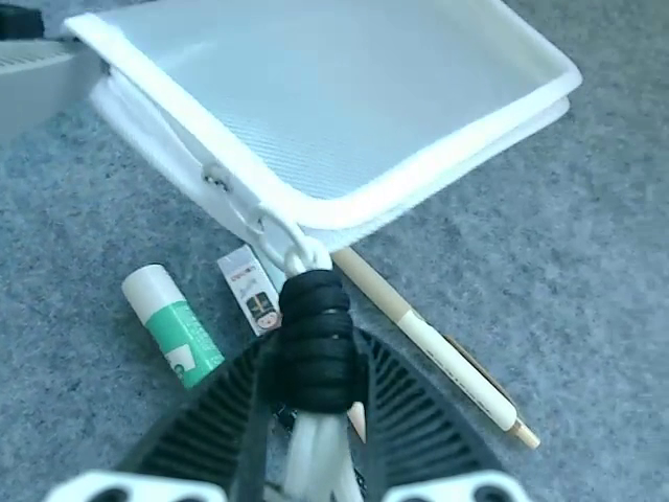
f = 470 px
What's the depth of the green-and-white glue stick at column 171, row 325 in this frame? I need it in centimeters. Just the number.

19.3

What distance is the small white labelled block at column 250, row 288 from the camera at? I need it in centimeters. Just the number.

20.2

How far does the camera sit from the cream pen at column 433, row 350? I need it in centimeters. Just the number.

20.3

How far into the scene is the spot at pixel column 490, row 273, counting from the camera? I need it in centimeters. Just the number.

22.3

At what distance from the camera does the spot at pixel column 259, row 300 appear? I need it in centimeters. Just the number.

20.0

